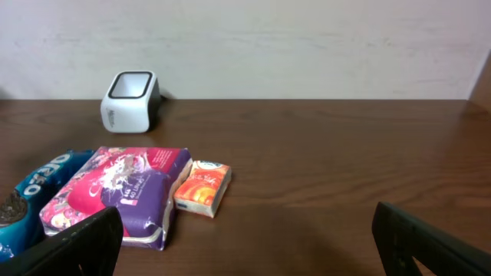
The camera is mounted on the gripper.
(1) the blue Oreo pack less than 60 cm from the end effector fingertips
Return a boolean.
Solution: True
